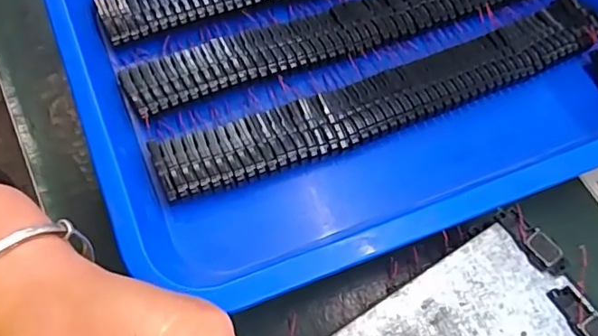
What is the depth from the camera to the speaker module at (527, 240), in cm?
28.0
